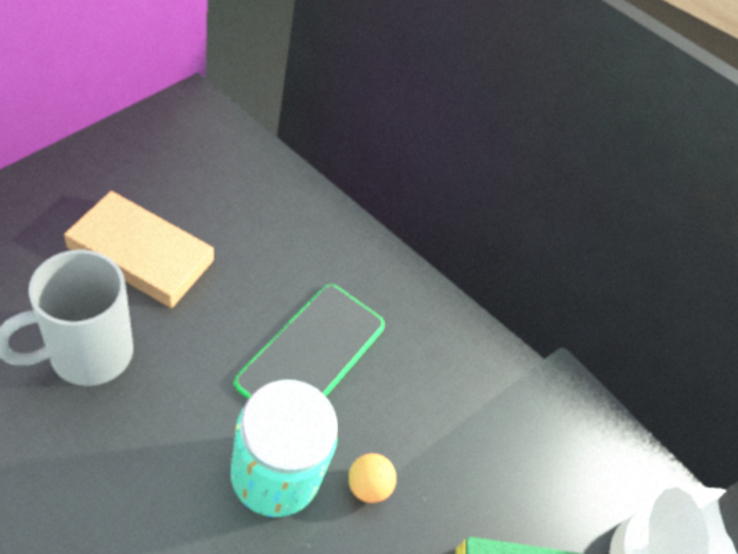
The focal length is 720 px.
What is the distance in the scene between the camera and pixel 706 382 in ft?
2.83

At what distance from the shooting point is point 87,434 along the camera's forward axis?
602mm

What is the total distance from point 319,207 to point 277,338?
18.2 centimetres

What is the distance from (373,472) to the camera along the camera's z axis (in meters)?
0.59

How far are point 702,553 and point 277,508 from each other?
0.32m

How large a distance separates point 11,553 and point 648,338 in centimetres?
71.5

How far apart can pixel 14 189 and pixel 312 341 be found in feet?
1.15

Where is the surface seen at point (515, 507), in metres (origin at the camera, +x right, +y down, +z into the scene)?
(0.129, 0.205, 0.644)

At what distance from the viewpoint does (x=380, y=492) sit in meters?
0.59

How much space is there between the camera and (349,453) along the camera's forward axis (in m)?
0.64

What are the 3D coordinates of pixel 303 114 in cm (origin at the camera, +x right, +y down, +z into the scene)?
(-10.1, -24.8, 110.0)

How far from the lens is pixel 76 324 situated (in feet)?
1.79

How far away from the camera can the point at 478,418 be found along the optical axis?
688mm

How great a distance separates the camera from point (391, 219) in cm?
109.5

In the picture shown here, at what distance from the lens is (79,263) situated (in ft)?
1.95

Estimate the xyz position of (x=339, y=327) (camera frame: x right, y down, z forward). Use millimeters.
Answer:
(-29, 50, 705)
